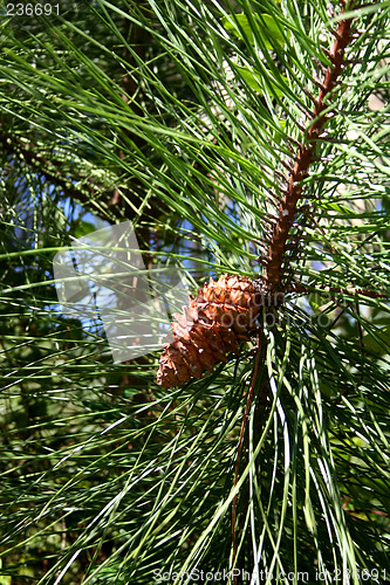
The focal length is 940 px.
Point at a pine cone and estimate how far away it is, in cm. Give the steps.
Location: (209, 329)
Opposite edges: (161, 385), (251, 281)
Size in pixels = √((251 - 161)² + (385 - 281)²) = 138 px
True size ≈ 10.0 cm
Distance = focal length × true size / size in pixels = 940 × 10.0 / 138 = 68.1 cm
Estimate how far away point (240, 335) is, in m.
0.681
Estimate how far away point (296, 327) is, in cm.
69.5
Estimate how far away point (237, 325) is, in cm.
67.6
